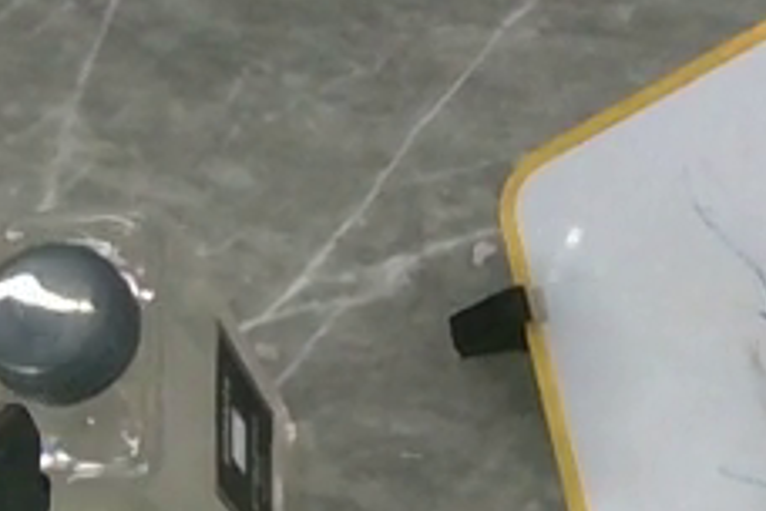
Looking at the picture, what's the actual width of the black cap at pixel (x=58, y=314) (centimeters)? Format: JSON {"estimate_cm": 3.7}
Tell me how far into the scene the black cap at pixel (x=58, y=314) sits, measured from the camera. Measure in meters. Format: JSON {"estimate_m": 0.290}
